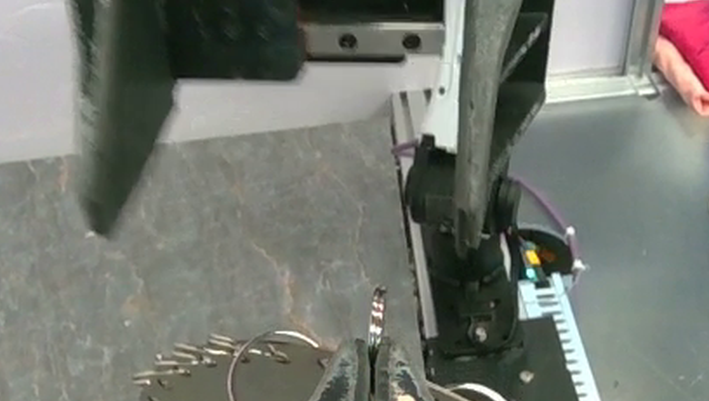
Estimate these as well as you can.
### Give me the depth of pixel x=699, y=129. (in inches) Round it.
32

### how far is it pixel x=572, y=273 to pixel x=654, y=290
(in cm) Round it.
7

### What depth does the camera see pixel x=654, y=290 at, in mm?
648

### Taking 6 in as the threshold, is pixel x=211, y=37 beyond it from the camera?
yes

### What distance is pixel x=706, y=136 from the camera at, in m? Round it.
0.80

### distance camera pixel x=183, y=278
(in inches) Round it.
29

